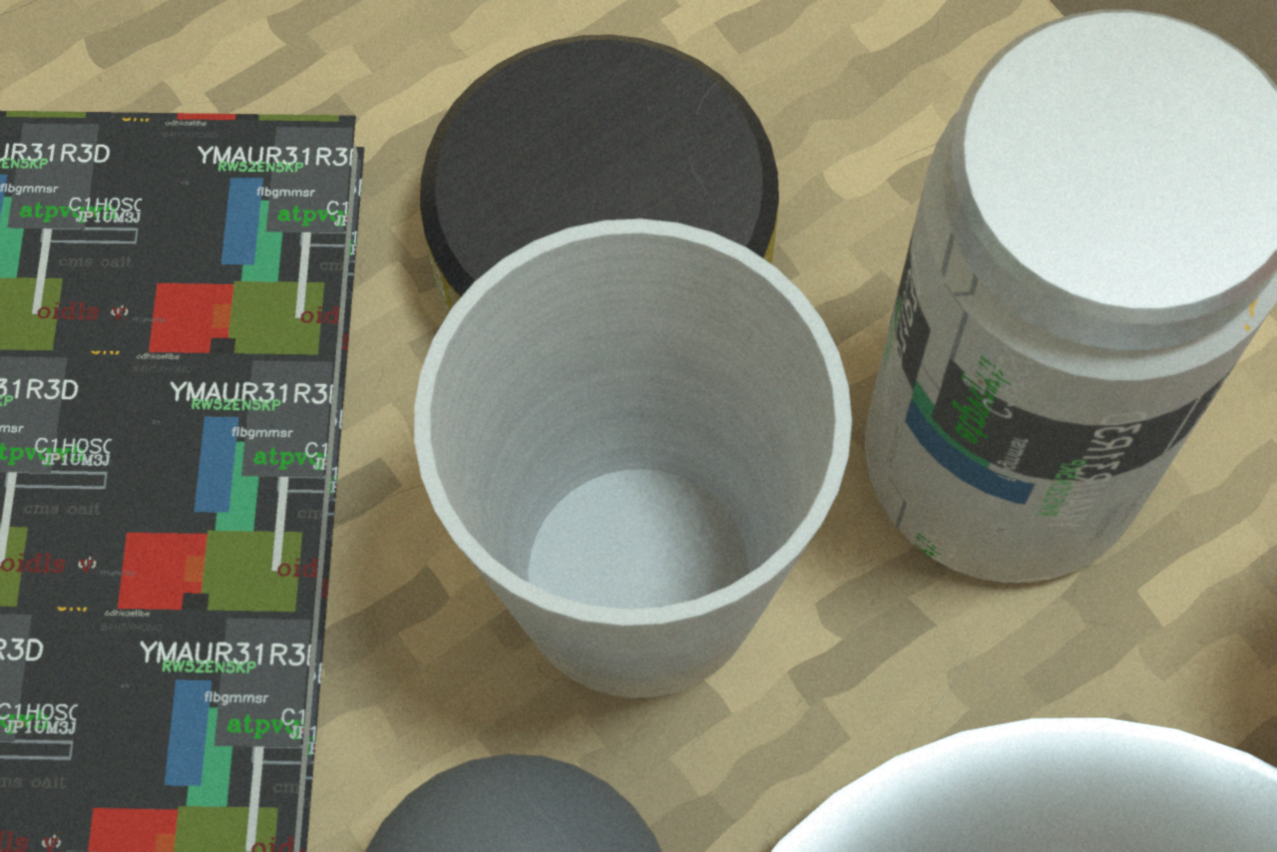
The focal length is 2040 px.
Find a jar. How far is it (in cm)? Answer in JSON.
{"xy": [1073, 289], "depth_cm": 34.5}
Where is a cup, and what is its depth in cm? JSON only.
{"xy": [634, 445], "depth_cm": 47.5}
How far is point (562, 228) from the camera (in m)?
0.475
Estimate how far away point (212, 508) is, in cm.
47.0
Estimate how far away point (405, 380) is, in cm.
49.9
